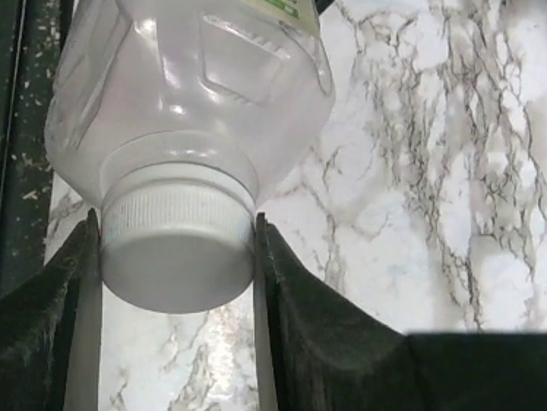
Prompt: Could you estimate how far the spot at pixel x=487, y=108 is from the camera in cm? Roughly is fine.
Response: 44 cm.

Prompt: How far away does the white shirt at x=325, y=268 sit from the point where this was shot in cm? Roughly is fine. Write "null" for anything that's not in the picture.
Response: null

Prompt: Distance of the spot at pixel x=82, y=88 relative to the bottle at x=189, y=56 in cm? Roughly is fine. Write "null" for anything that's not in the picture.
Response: 3 cm.

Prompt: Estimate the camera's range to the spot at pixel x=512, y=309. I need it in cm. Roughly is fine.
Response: 45 cm.

